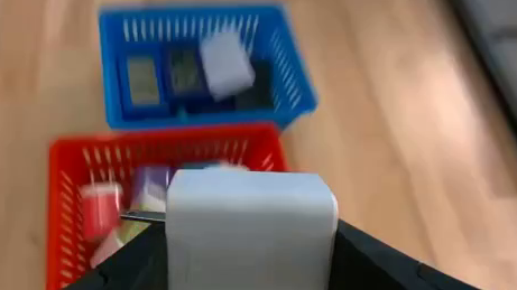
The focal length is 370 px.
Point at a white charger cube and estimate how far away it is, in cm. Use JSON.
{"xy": [223, 55], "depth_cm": 30.4}
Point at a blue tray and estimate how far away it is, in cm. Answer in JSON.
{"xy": [154, 25], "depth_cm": 30.2}
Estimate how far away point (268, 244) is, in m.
0.094
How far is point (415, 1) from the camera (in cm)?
43.1
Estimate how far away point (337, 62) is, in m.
0.375
